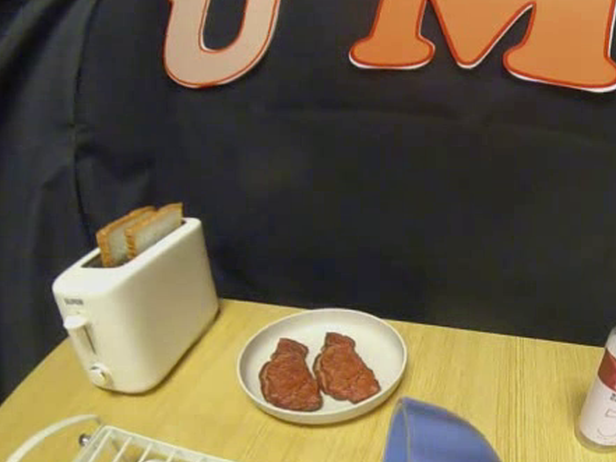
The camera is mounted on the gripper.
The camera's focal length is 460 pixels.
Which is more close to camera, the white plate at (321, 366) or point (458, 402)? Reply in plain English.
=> I'd say point (458, 402).
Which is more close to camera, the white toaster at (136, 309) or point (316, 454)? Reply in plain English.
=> I'd say point (316, 454).
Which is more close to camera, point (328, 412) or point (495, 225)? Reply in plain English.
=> I'd say point (328, 412).
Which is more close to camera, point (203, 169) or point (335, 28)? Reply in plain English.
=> I'd say point (335, 28).
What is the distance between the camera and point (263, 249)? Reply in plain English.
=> I'd say 75.6 centimetres.
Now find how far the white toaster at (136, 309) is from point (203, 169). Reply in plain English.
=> It's about 35.0 centimetres.
